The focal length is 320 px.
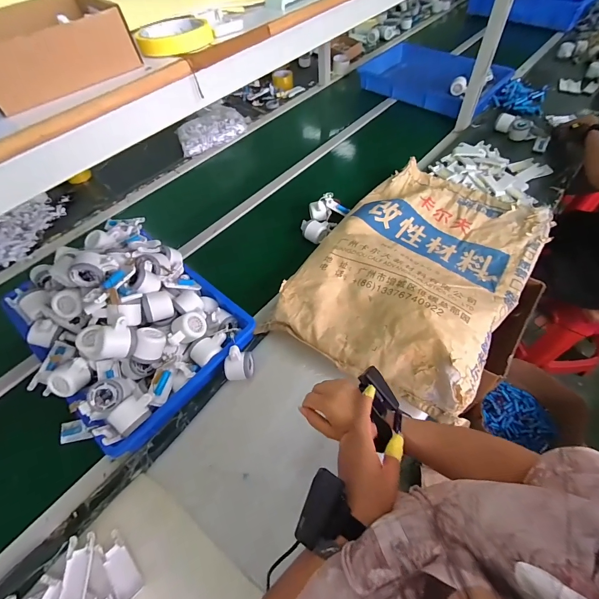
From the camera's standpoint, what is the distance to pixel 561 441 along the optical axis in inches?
47.16

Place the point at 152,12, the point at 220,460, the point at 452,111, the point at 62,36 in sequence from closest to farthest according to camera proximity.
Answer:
the point at 62,36 < the point at 152,12 < the point at 220,460 < the point at 452,111

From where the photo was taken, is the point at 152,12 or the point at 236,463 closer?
the point at 152,12

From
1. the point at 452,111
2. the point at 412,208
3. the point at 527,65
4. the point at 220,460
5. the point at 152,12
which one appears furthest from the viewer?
the point at 527,65

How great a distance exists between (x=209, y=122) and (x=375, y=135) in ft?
2.395

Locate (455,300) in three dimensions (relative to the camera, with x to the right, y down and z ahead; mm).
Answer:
(333, 2, 665)

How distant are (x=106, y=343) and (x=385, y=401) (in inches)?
19.21

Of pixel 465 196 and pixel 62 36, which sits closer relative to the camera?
pixel 62 36

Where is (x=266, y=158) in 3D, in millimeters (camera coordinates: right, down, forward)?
(-148, -661, 1490)

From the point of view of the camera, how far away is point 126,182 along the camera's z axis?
1161mm

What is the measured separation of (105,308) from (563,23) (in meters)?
2.483

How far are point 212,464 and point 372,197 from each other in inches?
32.36

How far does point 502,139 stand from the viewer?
1.141m

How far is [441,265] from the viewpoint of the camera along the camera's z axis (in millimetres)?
801

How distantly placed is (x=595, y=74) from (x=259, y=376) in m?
1.724

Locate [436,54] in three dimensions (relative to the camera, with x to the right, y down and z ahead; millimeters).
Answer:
(591, -1054, 1337)

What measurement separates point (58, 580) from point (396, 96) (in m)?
1.730

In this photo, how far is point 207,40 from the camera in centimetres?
41.3

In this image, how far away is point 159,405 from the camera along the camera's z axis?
25.40 inches

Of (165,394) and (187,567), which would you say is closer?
(187,567)

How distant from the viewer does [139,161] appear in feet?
3.987

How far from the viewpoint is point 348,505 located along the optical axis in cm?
35.3

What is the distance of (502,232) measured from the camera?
857 mm
